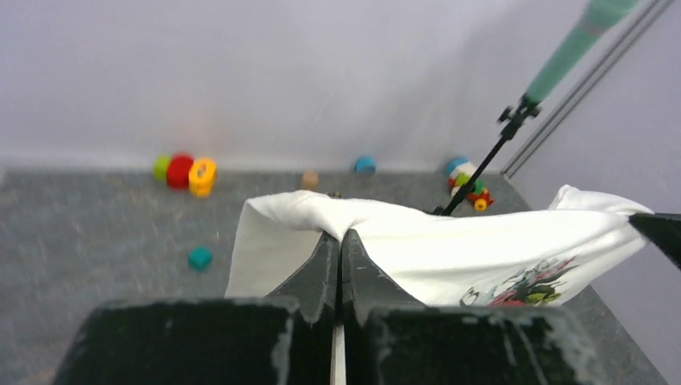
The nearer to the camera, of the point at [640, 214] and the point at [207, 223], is the point at [640, 214].
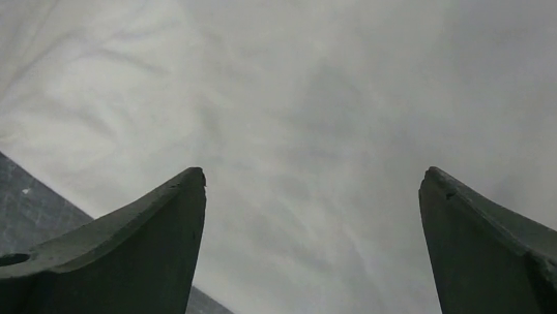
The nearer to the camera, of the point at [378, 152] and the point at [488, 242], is the point at [488, 242].
